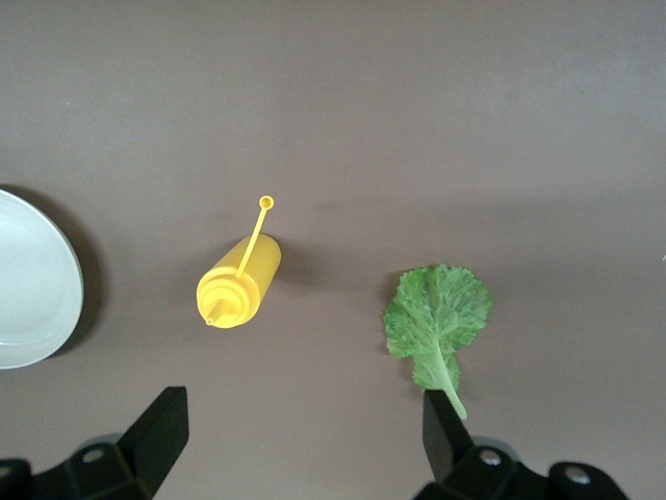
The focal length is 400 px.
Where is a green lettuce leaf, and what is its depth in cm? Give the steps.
Pixel: (435, 315)
Edge pixels: (420, 386), (448, 266)
Span in pixels = √((448 − 420)² + (386 − 266)²) = 123 px
Physical span ≈ 13.8 cm
Depth = focal length × physical span ÷ span in pixels = 400 × 13.8 ÷ 123 = 44.9 cm
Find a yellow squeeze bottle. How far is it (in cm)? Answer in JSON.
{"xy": [232, 289], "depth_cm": 28.8}
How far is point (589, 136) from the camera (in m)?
0.414
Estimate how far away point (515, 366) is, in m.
0.472
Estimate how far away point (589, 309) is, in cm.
45.8
